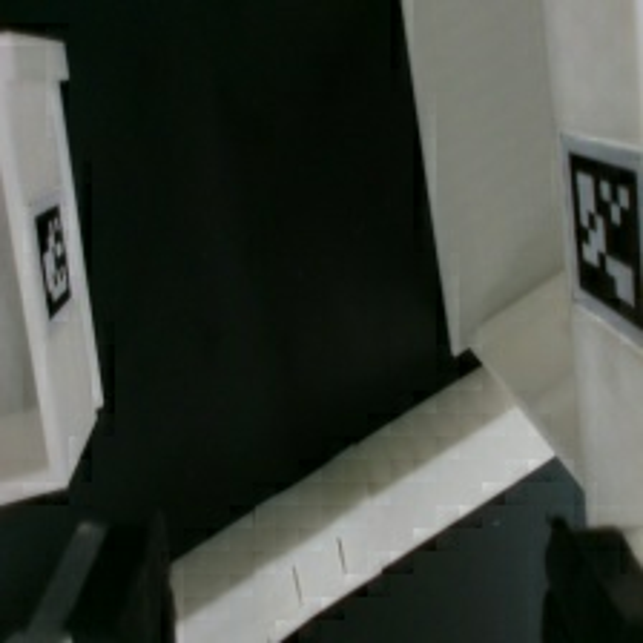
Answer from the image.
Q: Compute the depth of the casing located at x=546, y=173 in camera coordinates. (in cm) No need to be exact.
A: roughly 21 cm
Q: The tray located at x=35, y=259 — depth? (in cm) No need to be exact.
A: roughly 15 cm
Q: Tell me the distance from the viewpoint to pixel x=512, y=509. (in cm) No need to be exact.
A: roughly 24 cm
